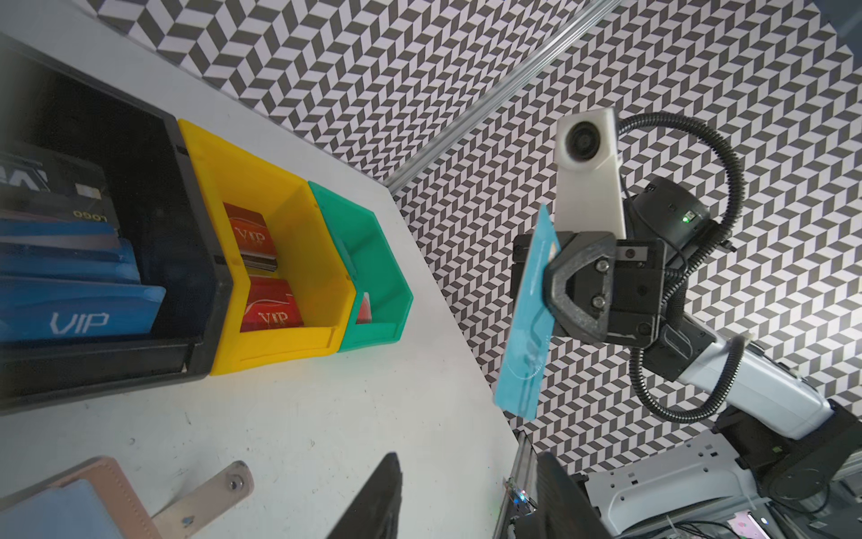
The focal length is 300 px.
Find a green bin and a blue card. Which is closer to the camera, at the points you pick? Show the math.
Green bin: at (351, 221), depth ≈ 44.2 cm
Blue card: at (525, 356), depth ≈ 13.9 cm
Depths: 13.9 < 44.2
Closer: blue card
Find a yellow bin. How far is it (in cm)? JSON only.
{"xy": [238, 178], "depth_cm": 29.3}
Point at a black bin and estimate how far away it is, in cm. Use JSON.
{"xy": [118, 122], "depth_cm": 21.2}
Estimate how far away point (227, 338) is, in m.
0.215
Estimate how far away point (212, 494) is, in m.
0.190
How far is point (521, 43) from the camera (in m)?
0.730
